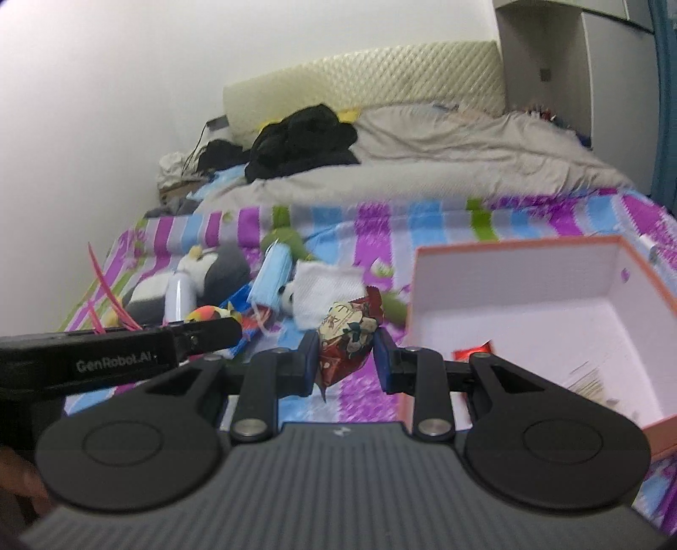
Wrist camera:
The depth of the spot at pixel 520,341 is 0.377 meters.
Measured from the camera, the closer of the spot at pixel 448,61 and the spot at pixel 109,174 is the spot at pixel 109,174.
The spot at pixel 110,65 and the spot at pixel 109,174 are 0.680 meters apart.
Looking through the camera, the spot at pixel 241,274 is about 0.587 meters away.
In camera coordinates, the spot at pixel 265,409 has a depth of 0.063 meters.
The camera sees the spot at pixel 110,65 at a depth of 1.151 meters.
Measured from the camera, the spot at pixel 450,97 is 1.648 meters away.
